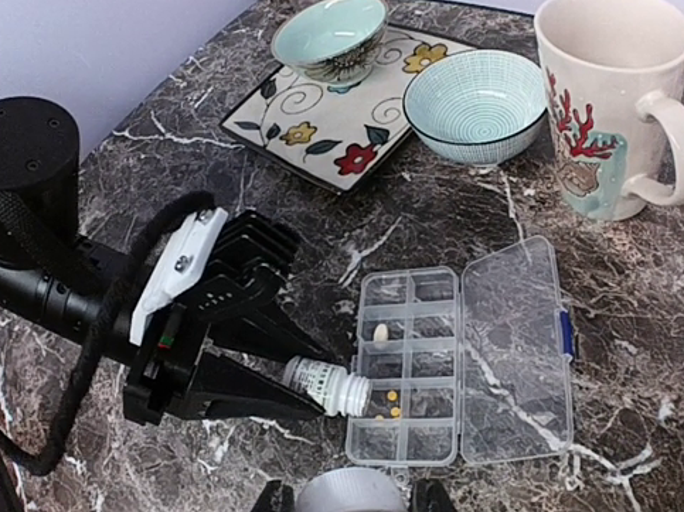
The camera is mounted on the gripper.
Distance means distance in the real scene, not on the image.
Point (312, 473) and point (135, 384) are 13.7 cm apart.
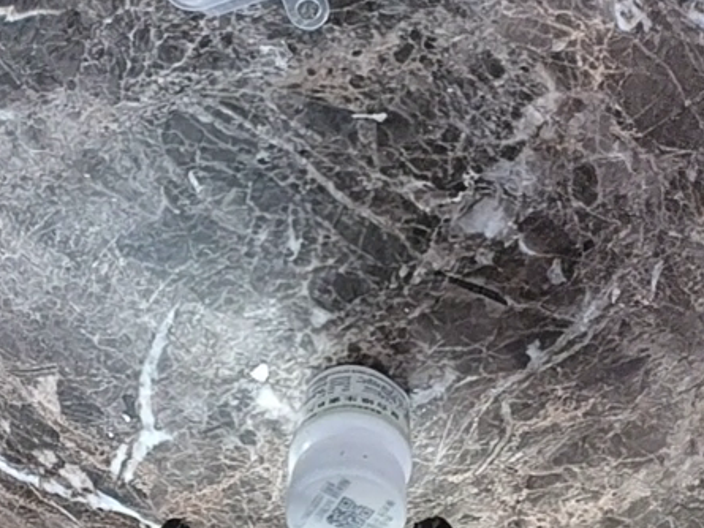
Point (464, 490) and point (491, 13) are 13.6 cm apart.
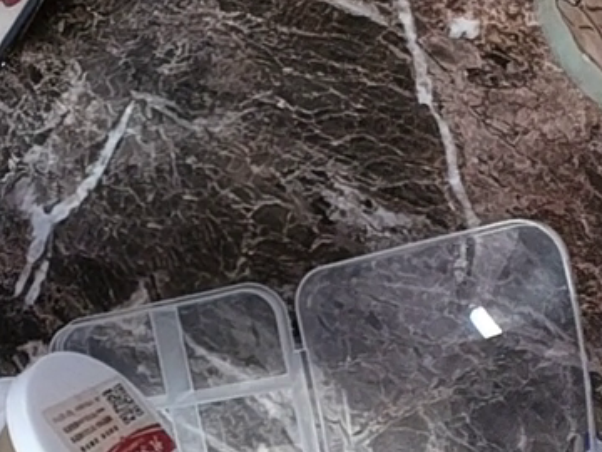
Point (397, 426) and point (390, 449) are 0.7 cm apart.
